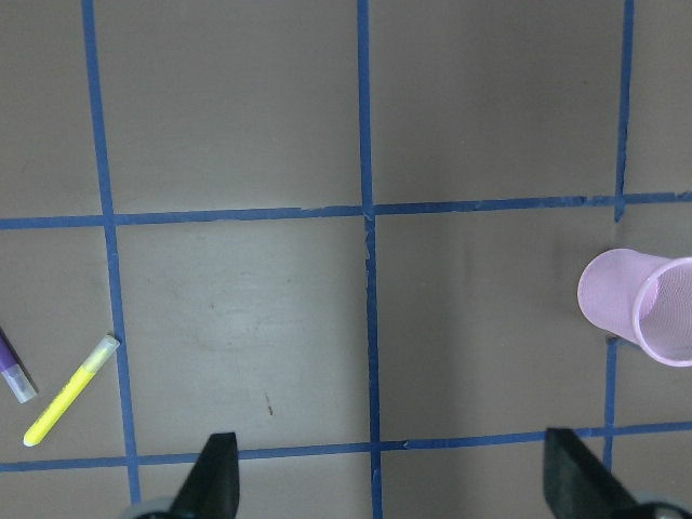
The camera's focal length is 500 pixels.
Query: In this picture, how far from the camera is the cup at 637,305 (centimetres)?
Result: Looks like 38.9 centimetres.
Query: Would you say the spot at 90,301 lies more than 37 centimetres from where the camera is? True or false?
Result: True
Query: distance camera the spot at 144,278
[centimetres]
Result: 47.0 centimetres or so.
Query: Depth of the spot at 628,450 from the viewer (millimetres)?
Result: Roughly 516 millimetres from the viewpoint.
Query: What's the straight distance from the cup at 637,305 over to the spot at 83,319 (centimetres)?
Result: That's roughly 48.2 centimetres.
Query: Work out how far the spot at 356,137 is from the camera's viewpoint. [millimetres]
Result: Around 459 millimetres.
